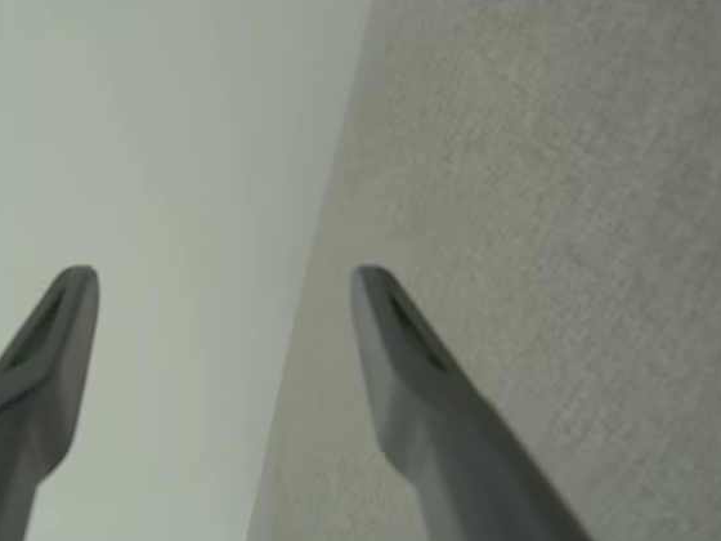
viewer distance to the spot at pixel x=99, y=537 (inches) = 34.9
closer to viewer the spot at pixel x=482, y=493 vs the spot at pixel x=332, y=25 = spot at pixel x=482, y=493
the spot at pixel x=573, y=336 distance to camera (inches) = 7.1
sensor-to-spot at pixel x=238, y=504 distance (inches) = 36.2
the spot at pixel x=272, y=26 observed depth (inches) = 22.6
the spot at pixel x=238, y=504 / the spot at pixel x=482, y=493 distance (inches) = 36.4
the spot at pixel x=214, y=353 distance from lens (inches) = 29.9
